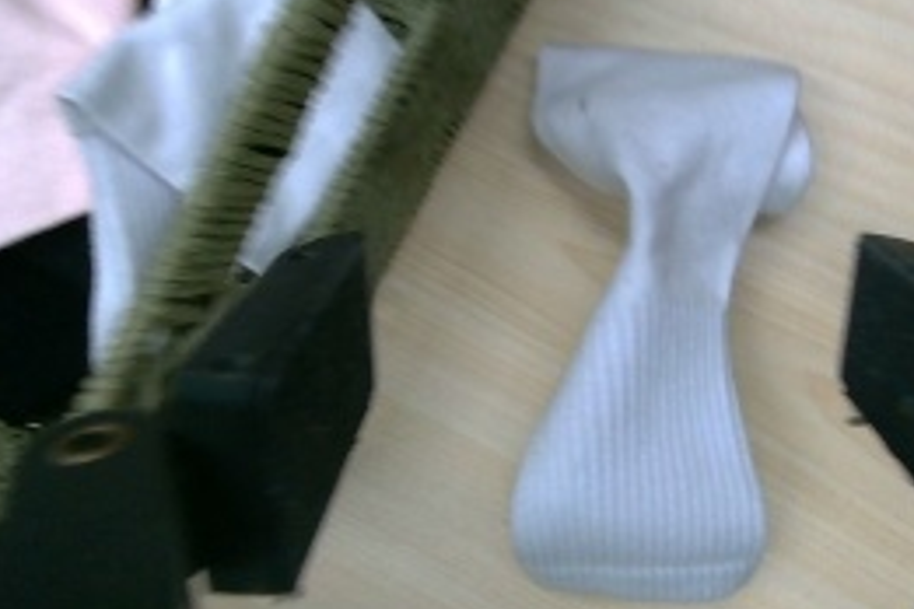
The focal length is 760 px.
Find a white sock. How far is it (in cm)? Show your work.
Position in the image: (674, 127)
Endpoints: (648, 595), (676, 57)
Size in the image = sqrt((676 - 648)^2 + (595 - 57)^2) = 539 px
Physical size: about 16.2 cm
Depth = focal length * physical size / size in the image = 760 * 16.2 / 539 = 22.8 cm
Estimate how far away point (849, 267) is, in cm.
23.5
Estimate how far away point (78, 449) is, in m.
0.066
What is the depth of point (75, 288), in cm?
25.0
